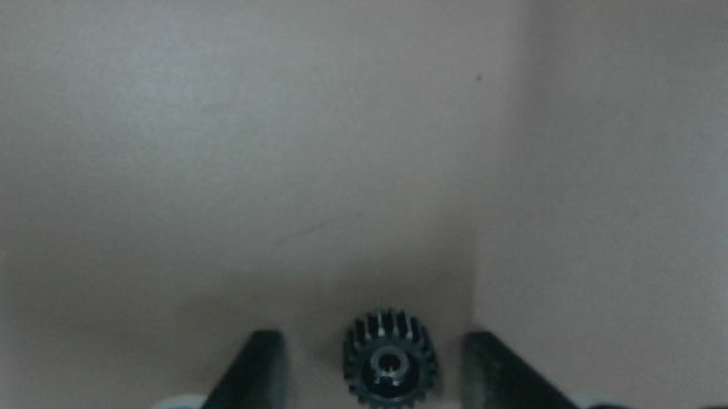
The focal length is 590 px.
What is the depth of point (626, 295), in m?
0.14
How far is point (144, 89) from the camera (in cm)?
13.6
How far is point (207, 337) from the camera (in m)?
0.15
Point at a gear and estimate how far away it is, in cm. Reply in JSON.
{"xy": [390, 362], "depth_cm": 13.9}
